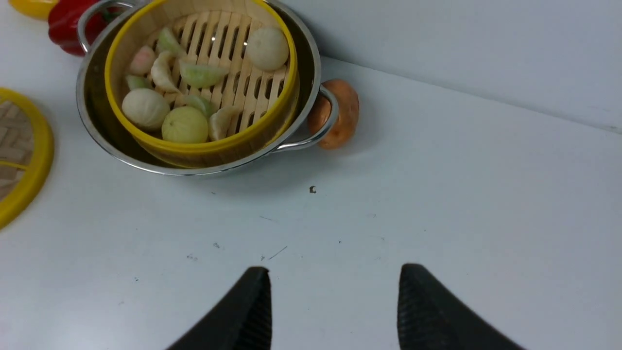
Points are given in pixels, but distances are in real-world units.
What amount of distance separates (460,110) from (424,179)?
116 mm

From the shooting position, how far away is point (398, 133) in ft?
1.843

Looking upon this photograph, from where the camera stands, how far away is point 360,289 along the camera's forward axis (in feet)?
1.560

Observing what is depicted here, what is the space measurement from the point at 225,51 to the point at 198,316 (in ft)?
0.991

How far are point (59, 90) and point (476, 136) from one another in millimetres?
549

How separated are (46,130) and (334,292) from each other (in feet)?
1.331

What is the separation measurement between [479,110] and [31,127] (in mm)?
565

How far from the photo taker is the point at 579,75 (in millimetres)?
509

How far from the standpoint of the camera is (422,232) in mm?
504

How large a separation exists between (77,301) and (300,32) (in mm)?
395

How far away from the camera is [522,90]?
560 mm

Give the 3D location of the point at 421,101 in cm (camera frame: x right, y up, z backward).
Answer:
(13.4, 10.8, -58.3)

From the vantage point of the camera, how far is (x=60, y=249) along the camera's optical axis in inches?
19.44

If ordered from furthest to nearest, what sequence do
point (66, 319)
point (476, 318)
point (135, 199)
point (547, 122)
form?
point (547, 122), point (135, 199), point (66, 319), point (476, 318)

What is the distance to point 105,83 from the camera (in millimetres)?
501

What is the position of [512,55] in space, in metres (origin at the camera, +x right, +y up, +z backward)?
(0.225, 0.149, -0.517)

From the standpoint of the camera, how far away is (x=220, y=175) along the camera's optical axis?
531mm

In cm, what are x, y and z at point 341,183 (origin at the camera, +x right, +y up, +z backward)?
(2.6, -0.1, -53.1)

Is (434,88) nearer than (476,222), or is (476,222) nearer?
(476,222)

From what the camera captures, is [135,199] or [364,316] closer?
[364,316]

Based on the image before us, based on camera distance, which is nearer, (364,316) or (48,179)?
(364,316)

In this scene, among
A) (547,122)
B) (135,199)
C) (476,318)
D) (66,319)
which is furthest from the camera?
(547,122)

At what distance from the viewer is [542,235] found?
0.503 m
